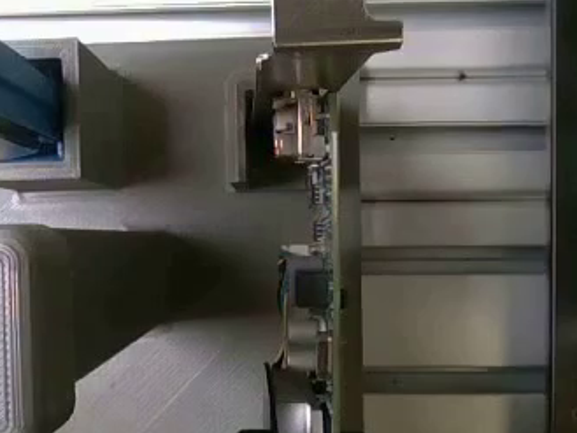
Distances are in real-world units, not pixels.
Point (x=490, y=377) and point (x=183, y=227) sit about 11 centimeters from each other.
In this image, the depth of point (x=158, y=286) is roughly 21 centimeters.
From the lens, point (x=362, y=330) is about 23 centimeters away.
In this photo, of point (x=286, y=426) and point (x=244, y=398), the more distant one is point (x=244, y=398).
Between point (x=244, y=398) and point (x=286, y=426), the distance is 8 centimeters.
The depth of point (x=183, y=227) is 22 centimeters.
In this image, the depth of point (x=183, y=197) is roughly 22 centimeters.
